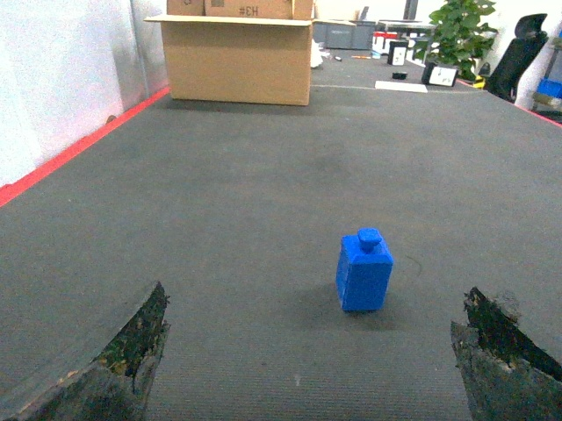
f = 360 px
- true distance the spot at column 456, row 145 to the spot at column 272, row 335: 757 mm.
- measured distance the spot at column 75, row 275 to the spot at column 70, row 133: 530 mm.
- the spot at column 70, row 133 depth (from camera): 815 mm.
- camera depth of the spot at column 456, row 145: 898 mm.
- front-most of the spot at column 333, row 206, the spot at column 50, row 130: The spot at column 333, row 206.
- the spot at column 91, row 148 z-depth: 791 mm.
- closer to viewer the spot at column 75, row 275 vs the spot at column 272, row 335: The spot at column 272, row 335.
